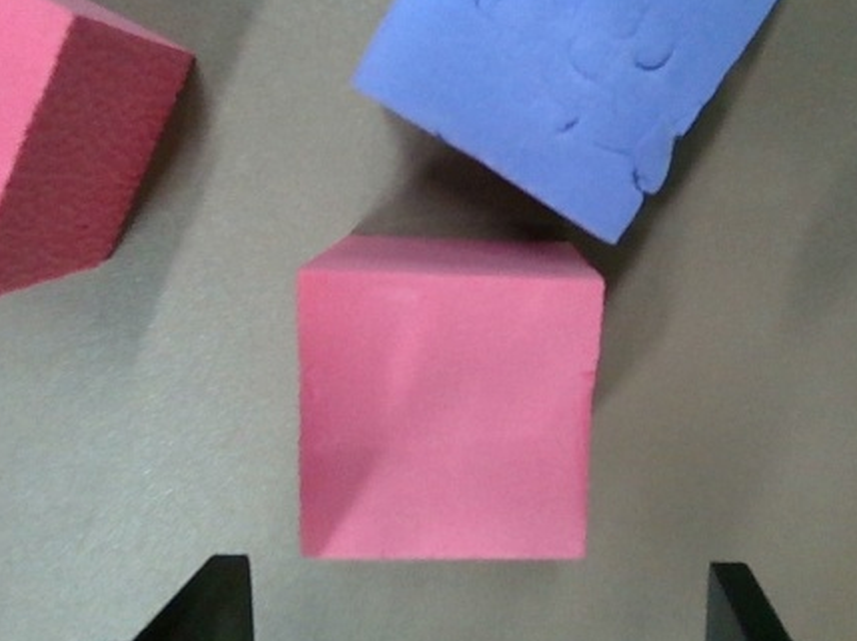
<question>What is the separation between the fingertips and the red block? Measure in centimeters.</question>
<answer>4.6 centimeters</answer>
